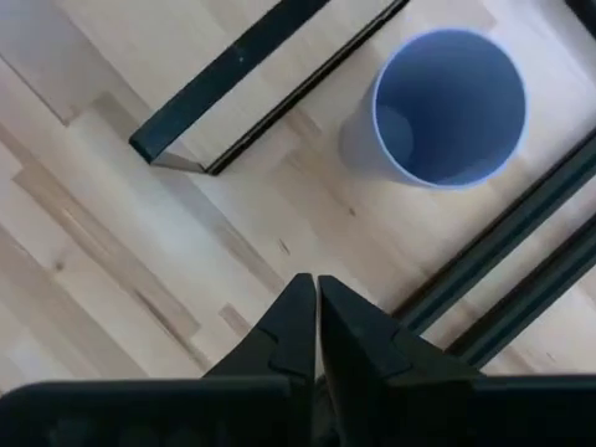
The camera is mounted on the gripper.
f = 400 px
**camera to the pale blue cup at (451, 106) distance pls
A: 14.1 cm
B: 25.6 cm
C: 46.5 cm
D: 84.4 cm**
B: 25.6 cm

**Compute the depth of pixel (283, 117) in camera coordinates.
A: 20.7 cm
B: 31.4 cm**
B: 31.4 cm

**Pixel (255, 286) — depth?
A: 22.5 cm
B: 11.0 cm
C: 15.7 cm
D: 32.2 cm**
D: 32.2 cm

